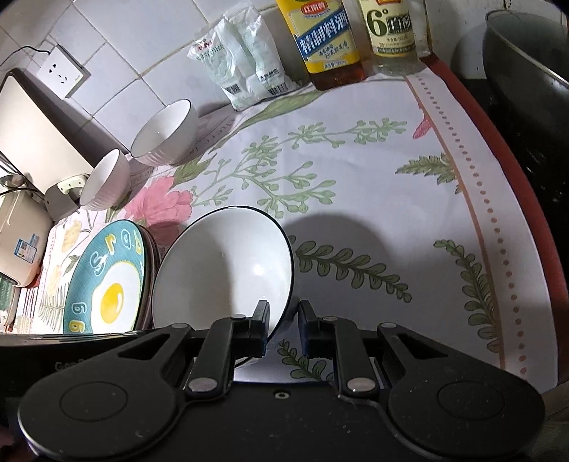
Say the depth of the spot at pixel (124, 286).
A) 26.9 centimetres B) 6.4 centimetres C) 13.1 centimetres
A) 26.9 centimetres
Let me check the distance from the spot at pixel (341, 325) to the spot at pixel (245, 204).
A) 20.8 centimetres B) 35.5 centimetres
A) 20.8 centimetres
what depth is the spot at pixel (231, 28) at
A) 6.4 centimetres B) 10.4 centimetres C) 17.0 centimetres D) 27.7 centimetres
D) 27.7 centimetres
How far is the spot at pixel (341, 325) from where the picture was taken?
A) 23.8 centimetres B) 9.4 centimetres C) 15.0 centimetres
B) 9.4 centimetres
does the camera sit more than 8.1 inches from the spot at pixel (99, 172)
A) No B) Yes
B) Yes
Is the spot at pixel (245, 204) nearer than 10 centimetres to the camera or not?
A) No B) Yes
A) No
